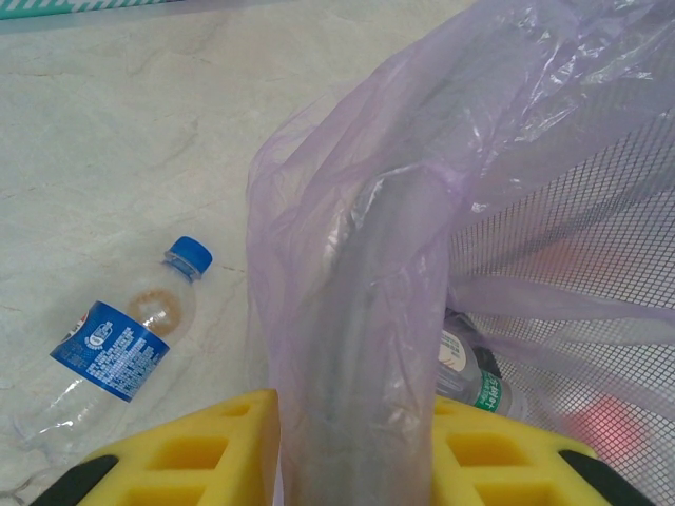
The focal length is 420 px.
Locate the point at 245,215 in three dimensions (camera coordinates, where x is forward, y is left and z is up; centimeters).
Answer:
(35.6, 7.4, 3.3)

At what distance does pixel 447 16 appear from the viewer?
0.507 metres

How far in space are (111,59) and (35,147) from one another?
10.4 centimetres

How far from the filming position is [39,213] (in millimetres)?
309

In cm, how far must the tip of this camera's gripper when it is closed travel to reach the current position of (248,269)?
25.5

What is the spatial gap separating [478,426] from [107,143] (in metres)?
0.362

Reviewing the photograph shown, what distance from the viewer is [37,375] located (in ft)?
0.917

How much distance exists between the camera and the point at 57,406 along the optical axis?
278 millimetres

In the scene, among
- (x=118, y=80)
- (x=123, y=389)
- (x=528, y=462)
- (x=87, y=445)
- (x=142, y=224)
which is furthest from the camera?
(x=118, y=80)

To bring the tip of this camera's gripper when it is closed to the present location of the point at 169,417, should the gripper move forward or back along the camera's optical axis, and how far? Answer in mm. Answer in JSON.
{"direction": "forward", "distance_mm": 202}

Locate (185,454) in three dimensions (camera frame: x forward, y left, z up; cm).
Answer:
(7.1, 2.5, -3.5)

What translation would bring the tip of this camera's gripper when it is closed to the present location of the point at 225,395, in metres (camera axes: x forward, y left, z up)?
(0.217, 0.081, -0.071)

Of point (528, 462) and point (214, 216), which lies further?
point (214, 216)

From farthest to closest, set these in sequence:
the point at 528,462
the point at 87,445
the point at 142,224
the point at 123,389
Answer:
the point at 142,224 → the point at 87,445 → the point at 123,389 → the point at 528,462

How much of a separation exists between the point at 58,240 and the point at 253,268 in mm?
146

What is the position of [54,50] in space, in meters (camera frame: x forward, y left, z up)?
(0.350, 0.236, 0.174)

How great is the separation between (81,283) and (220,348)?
113 millimetres

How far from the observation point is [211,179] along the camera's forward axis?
357mm

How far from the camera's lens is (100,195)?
0.326 metres

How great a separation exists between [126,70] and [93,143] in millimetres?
79

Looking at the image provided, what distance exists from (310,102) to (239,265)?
18.0 centimetres

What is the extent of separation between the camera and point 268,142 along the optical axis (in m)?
0.376

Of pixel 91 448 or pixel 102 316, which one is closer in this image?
pixel 102 316

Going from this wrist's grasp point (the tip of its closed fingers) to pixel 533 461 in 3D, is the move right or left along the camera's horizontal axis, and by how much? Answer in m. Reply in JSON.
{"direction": "right", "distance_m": 0.029}

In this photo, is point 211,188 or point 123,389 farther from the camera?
point 211,188

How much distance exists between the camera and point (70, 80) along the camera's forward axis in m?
0.346

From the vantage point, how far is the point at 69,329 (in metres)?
0.293
